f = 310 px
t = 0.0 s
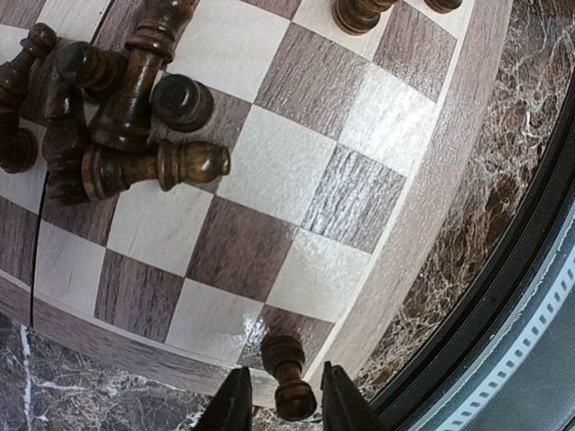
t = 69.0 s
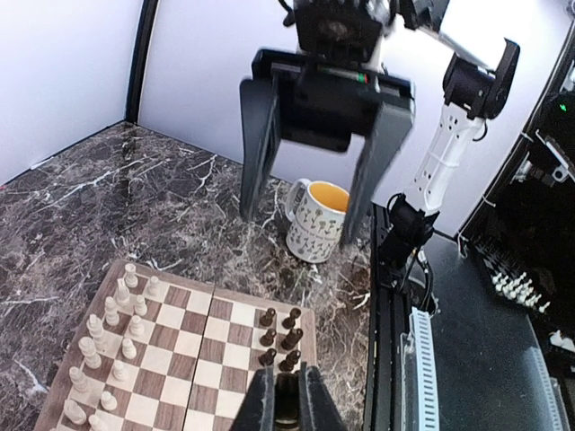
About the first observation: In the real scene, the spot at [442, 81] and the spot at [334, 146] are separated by 2.0in, point to point.
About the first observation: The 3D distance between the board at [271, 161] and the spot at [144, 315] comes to 2.8in.
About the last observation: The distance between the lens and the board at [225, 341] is 13.4in.
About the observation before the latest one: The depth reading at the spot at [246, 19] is 3.3in.
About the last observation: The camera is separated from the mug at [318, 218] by 18.8in.
